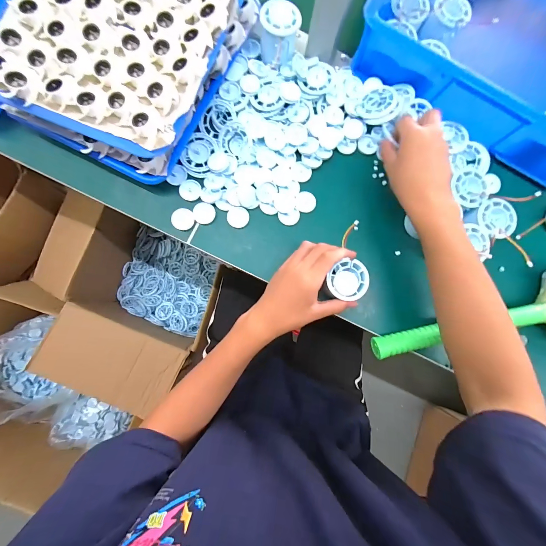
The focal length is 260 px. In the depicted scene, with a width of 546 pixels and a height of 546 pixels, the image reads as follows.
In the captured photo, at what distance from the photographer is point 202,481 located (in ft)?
0.919

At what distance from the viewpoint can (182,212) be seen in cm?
38.4

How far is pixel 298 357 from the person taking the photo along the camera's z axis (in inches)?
24.57

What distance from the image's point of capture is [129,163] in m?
0.361

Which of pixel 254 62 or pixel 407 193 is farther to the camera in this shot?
pixel 254 62

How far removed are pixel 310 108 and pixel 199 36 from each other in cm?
17.1

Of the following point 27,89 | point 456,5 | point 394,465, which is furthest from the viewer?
point 394,465

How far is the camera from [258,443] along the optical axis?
0.344 meters

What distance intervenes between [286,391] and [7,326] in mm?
864

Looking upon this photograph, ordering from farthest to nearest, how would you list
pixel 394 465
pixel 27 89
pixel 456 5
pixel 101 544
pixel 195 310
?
pixel 195 310 → pixel 394 465 → pixel 456 5 → pixel 27 89 → pixel 101 544

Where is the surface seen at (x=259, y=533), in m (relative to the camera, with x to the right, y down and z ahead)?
(-0.012, 0.237, 0.239)

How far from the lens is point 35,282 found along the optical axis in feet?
2.427

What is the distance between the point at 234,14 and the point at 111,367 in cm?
74.2

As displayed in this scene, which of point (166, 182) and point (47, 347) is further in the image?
point (47, 347)

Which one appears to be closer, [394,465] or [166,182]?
[166,182]

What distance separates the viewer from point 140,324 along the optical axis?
1.014 meters

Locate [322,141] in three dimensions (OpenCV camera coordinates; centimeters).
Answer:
(7.6, -20.0, 40.0)

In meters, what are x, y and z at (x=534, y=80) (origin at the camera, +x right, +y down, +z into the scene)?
(0.494, -0.364, 0.496)

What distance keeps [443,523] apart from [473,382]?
0.458 ft

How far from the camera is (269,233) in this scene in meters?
0.394

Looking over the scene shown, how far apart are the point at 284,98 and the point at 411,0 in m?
0.228

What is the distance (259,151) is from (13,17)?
0.333m

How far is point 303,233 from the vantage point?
0.401 metres
